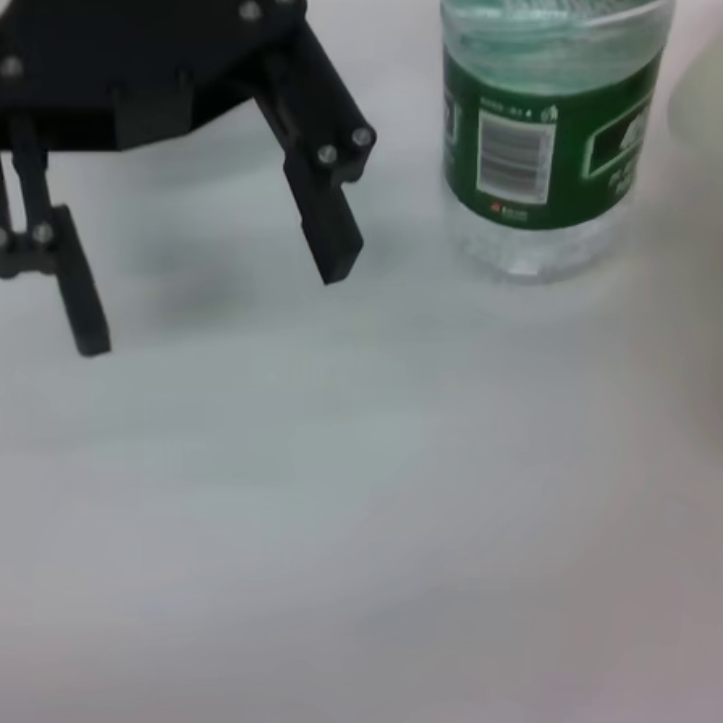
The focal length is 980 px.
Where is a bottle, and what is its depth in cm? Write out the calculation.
Pixel: (553, 28)
Opposite edges: (445, 114), (647, 114)
Size in pixels = 647 - 445 = 202 px
Actual size ~ 5.4 cm
Distance from the camera = focal length * actual size / size in pixels = 980 * 5.4 / 202 = 26.2 cm
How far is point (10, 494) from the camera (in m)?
0.304
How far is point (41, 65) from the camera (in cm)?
23.4
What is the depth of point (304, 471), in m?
0.294
